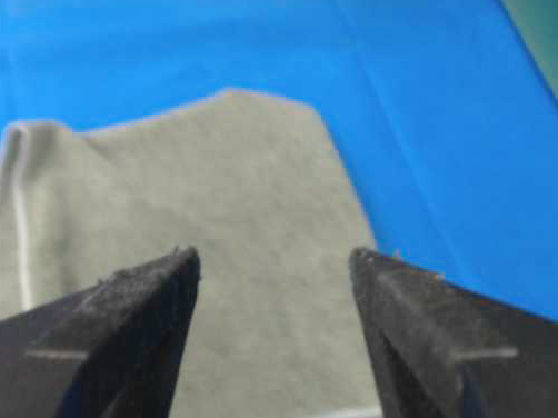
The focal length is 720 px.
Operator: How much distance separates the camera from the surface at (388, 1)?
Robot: around 0.636 metres
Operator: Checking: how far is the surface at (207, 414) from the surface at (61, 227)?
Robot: around 0.158 metres
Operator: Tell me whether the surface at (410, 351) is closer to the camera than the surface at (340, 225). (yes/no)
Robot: yes
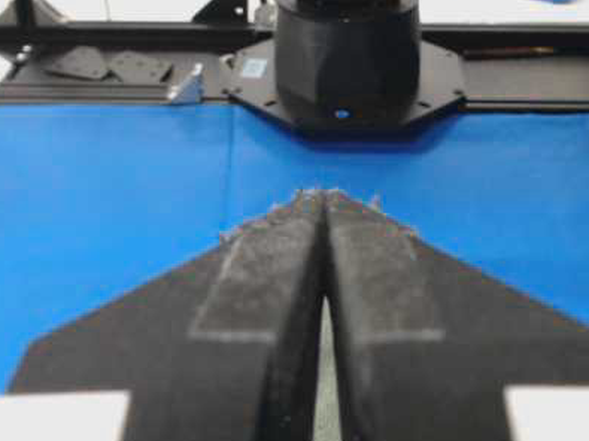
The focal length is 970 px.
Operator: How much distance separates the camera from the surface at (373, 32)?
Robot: around 0.710 metres
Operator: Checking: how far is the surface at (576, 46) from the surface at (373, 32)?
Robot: around 0.268 metres
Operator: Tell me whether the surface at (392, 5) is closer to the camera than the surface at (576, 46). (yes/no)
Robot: yes
